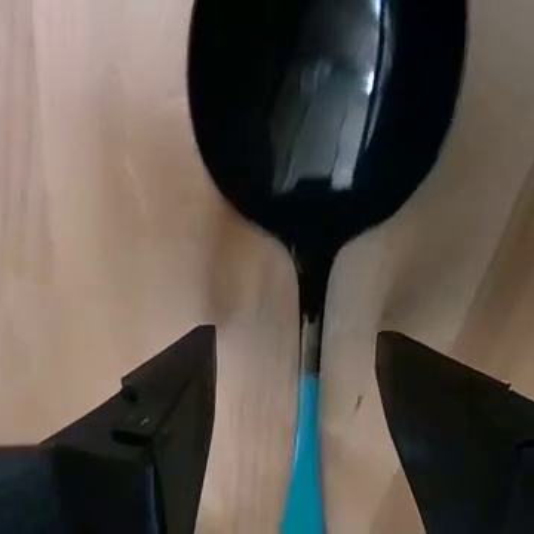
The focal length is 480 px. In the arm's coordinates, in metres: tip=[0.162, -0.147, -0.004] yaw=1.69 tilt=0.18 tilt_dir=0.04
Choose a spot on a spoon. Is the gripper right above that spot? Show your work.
Spoon: at (324, 135)
Where the gripper would land: (296, 329)
Error right in the picture ≈ 0.004 m
Error up in the picture ≈ 0.048 m
Picture right, in the arm's axes = (cos(yaw), sin(yaw)) = (cos(1.69), sin(1.69)) = (-0.119, 0.993)
Picture up, in the arm's axes = (-sin(yaw), cos(yaw)) = (-0.993, -0.119)
Move = error right × picture right + error up × picture up = 0.004 × (-0.119, 0.993) + 0.048 × (-0.993, -0.119) = (-0.048, -0.002) m
Target = tip + move = (0.162, -0.147) + (-0.048, -0.002) = (0.114, -0.149) m
Length of the move = √((-0.048)² + (-0.002)²) = 0.048 m
Lined up (within 0.02 m)? 0.048 ≥ 0.02, so no
